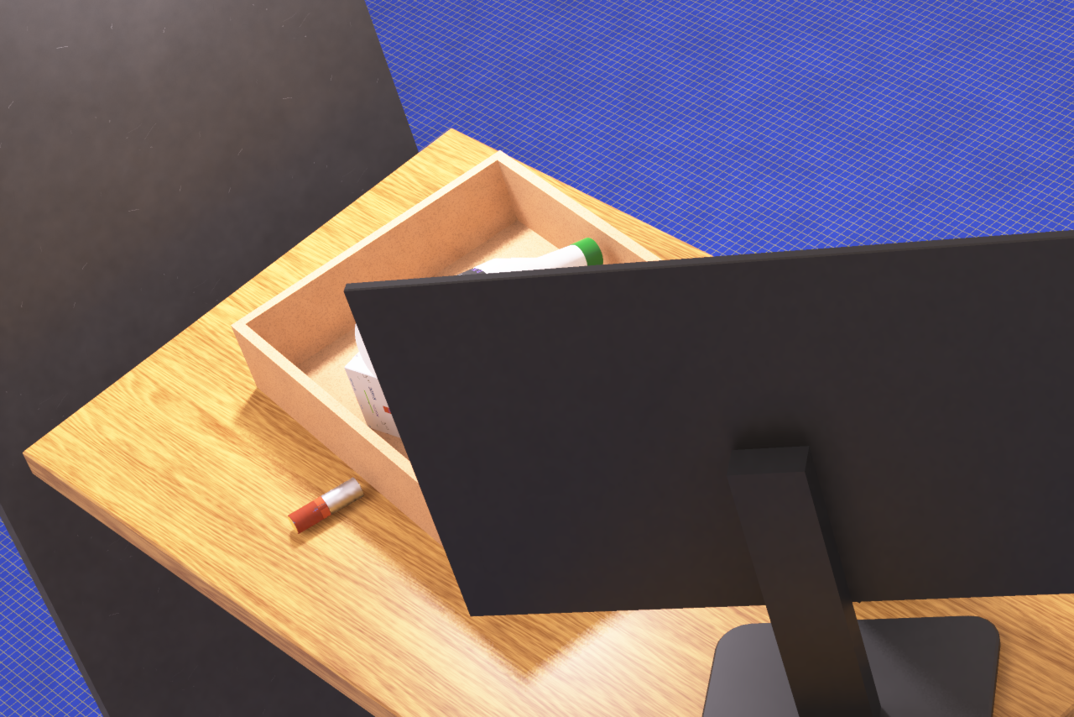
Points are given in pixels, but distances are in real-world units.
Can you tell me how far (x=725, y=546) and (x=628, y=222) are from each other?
665 mm

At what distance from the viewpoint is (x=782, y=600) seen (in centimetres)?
221.5

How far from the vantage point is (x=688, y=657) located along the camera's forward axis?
2.412 m

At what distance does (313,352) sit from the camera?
110.41 inches

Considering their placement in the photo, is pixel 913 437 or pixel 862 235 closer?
pixel 913 437

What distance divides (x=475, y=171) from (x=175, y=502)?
1.342 feet

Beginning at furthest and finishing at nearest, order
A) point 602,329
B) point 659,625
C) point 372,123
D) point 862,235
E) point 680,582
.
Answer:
point 862,235 → point 372,123 → point 659,625 → point 680,582 → point 602,329

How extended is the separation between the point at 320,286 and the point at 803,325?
2.629 ft

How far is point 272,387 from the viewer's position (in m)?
2.751

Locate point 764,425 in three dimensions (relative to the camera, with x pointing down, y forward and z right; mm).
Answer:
(46, 2137, 156)

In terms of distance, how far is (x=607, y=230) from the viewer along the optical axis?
8.901 ft

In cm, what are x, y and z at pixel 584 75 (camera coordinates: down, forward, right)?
(-40.5, 447.0, 6.8)

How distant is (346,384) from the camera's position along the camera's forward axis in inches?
108.75

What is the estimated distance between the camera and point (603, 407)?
2154 millimetres

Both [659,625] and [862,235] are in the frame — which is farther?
[862,235]

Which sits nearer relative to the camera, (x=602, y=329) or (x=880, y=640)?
(x=602, y=329)

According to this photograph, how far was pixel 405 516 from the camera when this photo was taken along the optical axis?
261.7 centimetres

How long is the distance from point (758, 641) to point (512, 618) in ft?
0.708

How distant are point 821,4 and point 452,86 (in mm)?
547

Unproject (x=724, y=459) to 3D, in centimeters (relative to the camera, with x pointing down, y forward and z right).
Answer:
(7.0, 216.7, 13.0)

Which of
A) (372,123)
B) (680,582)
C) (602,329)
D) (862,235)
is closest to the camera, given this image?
(602,329)

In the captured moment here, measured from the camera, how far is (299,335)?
9.142ft

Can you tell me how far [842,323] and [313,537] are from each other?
711 millimetres
